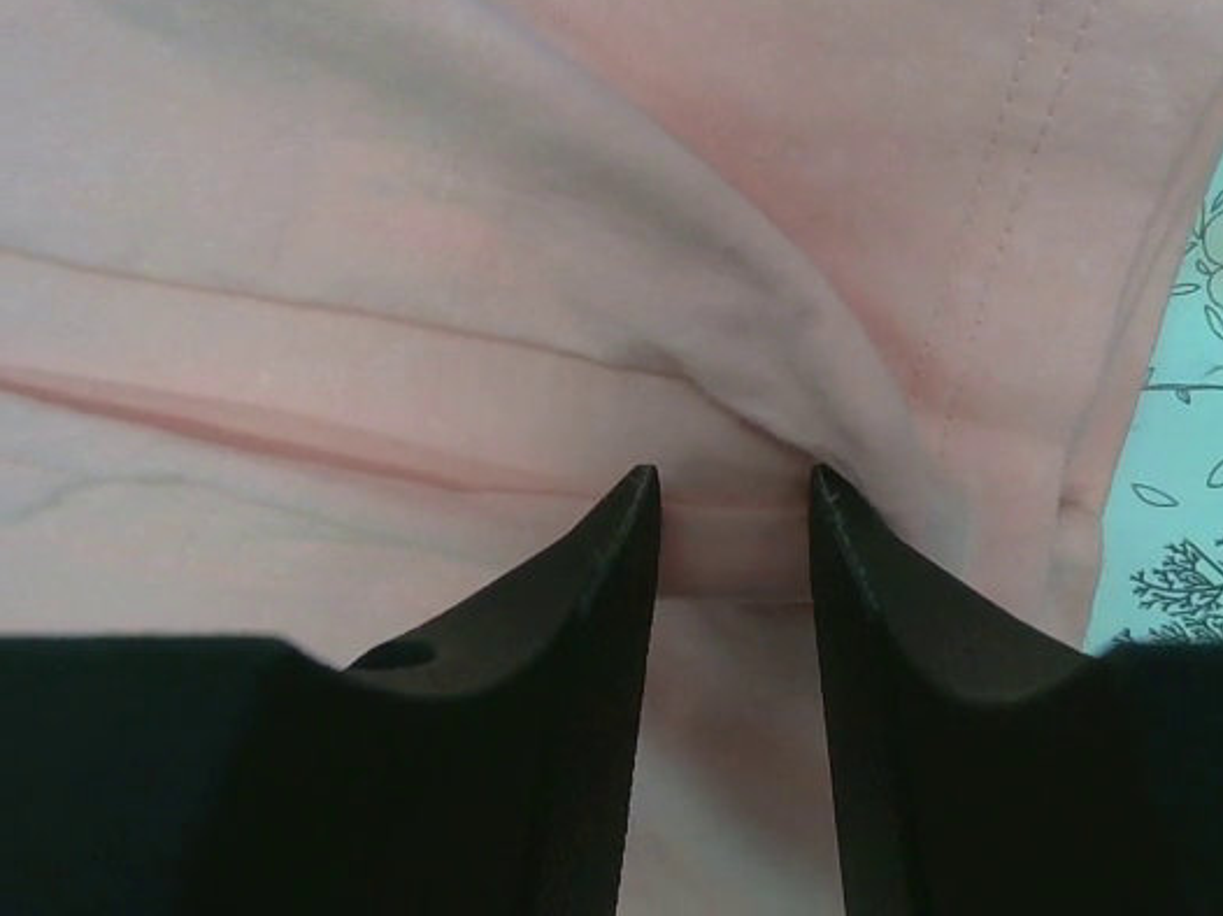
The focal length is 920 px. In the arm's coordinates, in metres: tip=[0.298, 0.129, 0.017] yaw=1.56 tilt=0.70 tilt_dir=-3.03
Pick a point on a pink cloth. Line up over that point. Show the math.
Pink cloth: at (477, 159)
Going straight down, the gripper lands at: (732, 484)
Error right in the image ≈ -0.040 m
Error up in the image ≈ 0.052 m
Image right, in the arm's axes = (cos(yaw), sin(yaw)) = (cos(1.56), sin(1.56)) = (0.011, 1.000)
Image up, in the arm's axes = (-sin(yaw), cos(yaw)) = (-1.000, 0.011)
Move = error right × image right + error up × image up = -0.040 × (0.011, 1.000) + 0.052 × (-1.000, 0.011) = (-0.052, -0.039) m
Goal = tip + move = (0.298, 0.129) + (-0.052, -0.039) = (0.246, 0.090) m
Length of the move = √((-0.052)² + (-0.039)²) = 0.065 m
Lined up to begin with (within 0.02 m)? 0.065 ≥ 0.02, so no
